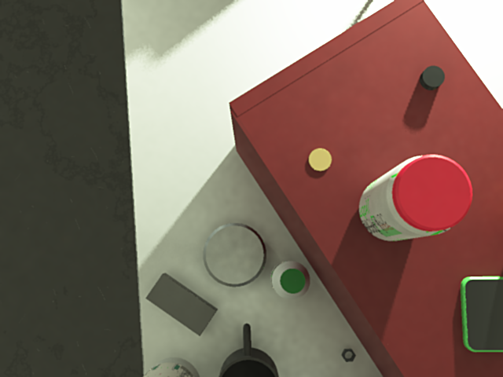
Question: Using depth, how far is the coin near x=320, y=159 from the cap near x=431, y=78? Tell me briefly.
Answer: ~0.144 m

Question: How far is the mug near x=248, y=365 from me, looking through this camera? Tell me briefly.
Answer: Estimated at 0.746 m.

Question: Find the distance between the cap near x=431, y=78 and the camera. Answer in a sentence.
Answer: I'd estimate 0.574 m.

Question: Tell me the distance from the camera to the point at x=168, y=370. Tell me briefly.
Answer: Somewhere near 0.664 m.

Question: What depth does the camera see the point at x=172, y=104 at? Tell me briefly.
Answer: About 0.799 m.

